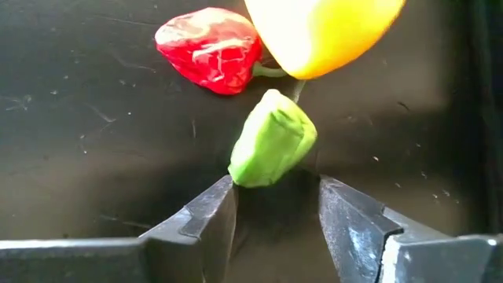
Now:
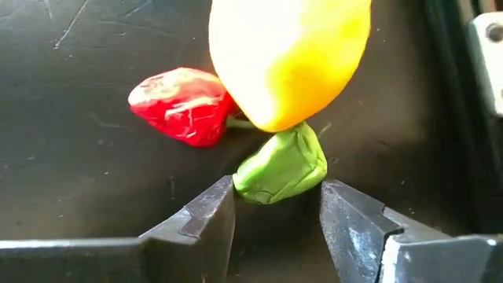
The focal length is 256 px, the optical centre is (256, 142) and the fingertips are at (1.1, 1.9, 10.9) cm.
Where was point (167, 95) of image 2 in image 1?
[196, 35]
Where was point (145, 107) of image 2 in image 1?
[171, 46]
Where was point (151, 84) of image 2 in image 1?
[178, 23]
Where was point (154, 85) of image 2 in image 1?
[181, 24]
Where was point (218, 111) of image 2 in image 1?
[247, 54]
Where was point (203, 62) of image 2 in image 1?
[234, 2]
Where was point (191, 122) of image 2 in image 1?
[219, 63]
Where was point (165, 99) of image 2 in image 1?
[194, 39]
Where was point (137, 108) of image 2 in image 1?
[164, 48]
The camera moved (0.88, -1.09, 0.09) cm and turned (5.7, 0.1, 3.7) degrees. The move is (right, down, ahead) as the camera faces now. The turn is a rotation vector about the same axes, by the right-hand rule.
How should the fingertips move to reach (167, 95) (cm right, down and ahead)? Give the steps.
Match in image 1: (196, 35)
Lens distortion: small
Corrected for the turn = (196, 35) rotated by (-5.7, -0.1, -3.7) degrees = (192, 68)
Disparity in y = 68 - 95 = -27 px
Pixels from centre = 68 - 142 = -74 px
Depth = (focal length × move down - pixels from centre × move ahead) / disparity = (256 × (-1.09) - (-74) × 0.09) / (-27) = (-279.04 - (-6.66)) / (-27) = -272.38 / (-27) = 10.1 cm
Right of the camera = (x - centre x) × depth / focal length = (167 - 256) × 10.1 / 256 = -3.5 cm
Down from the camera = (y - centre y) × depth / focal length = (95 - 142) × 10.1 / 256 = -1.9 cm
Offset = (right, down, depth) - fingertips = (-3.5, -1.9, 10.1) - (1.1, 1.9, 10.9) = (-4.6, -3.8, -0.8) cm
If I closed now, would that point be between the fingertips? no
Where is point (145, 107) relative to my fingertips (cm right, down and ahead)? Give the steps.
Match in image 1: (171, 46)
Lens distortion: small
Corrected for the turn = (171, 46) rotated by (-5.7, -0.1, -3.7) degrees = (168, 79)
Disparity in y = 79 - 107 = -28 px
Pixels from centre = 79 - 142 = -63 px
Depth = (focal length × move down - pixels from centre × move ahead) / disparity = (256 × (-1.09) - (-63) × 0.09) / (-28) = (-279.04 - (-5.67)) / (-28) = -273.37 / (-28) = 9.8 cm
Right of the camera = (x - centre x) × depth / focal length = (145 - 256) × 9.8 / 256 = -4.2 cm
Down from the camera = (y - centre y) × depth / focal length = (107 - 142) × 9.8 / 256 = -1.3 cm
Offset = (right, down, depth) - fingertips = (-4.2, -1.3, 9.8) - (1.1, 1.9, 10.9) = (-5.3, -3.2, -1.1) cm
If I closed now, would that point be between the fingertips? no
